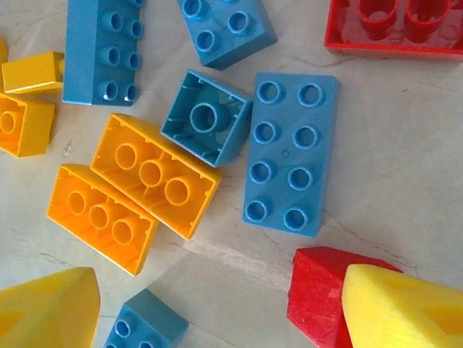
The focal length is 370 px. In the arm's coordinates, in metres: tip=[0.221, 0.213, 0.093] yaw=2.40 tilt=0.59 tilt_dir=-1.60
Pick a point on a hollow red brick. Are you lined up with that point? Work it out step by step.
Hollow red brick: pixel (408, 6)
Where the gripper would land: (281, 228)
Error right in the picture ≈ 0.045 m
Error up in the picture ≈ 0.081 m
Picture right, in the arm's axes = (cos(yaw), sin(yaw)) = (cos(2.40), sin(2.40)) = (-0.737, 0.675)
Picture up, in the arm's axes = (-sin(yaw), cos(yaw)) = (-0.675, -0.737)
Move = error right · picture right + error up · picture up = 0.045 · (-0.737, 0.675) + 0.081 · (-0.675, -0.737) = (-0.088, -0.029) m
New position = tip + move = (0.221, 0.213) + (-0.088, -0.029) = (0.133, 0.184) m
Length of the move = √((-0.088)² + (-0.029)²) = 0.093 m
Lined up (within 0.02 m)? 0.093 ≥ 0.02, so no
